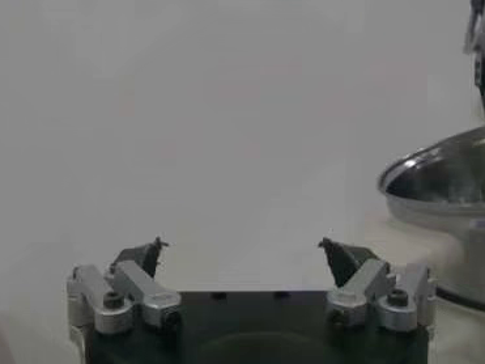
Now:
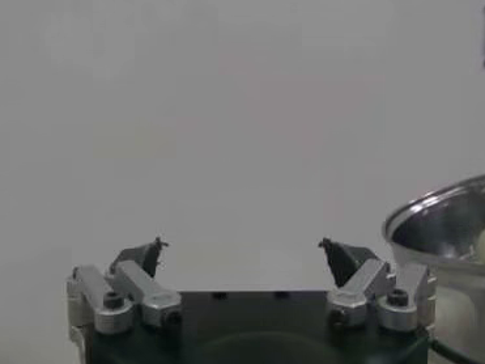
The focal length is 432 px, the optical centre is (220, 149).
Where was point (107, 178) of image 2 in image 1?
[109, 148]
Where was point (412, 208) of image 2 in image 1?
[406, 163]
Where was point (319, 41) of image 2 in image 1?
[313, 4]
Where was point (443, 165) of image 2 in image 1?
[436, 123]
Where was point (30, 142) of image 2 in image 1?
[31, 114]
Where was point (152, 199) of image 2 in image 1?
[154, 166]
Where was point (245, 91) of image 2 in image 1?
[241, 56]
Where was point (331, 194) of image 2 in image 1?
[328, 155]
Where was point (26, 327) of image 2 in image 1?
[38, 293]
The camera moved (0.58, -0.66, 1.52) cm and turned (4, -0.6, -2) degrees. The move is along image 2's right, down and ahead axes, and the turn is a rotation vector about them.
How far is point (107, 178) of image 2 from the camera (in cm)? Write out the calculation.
In image 1: (109, 148)
Lens distortion: small
Without the rotation = (109, 148) rotated by (-4, 0.6, 2) degrees = (113, 174)
Parallax in x = 113 - 107 = 6 px, too small to triangulate
Depth ≈ 68.7 cm
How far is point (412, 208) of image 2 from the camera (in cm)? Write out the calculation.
In image 1: (406, 163)
Lens distortion: small
Without the rotation = (406, 163) rotated by (-4, 0.6, 2) degrees = (411, 200)
Parallax in y = 200 - 208 = -8 px, too small to triangulate
Depth ≈ 40.6 cm
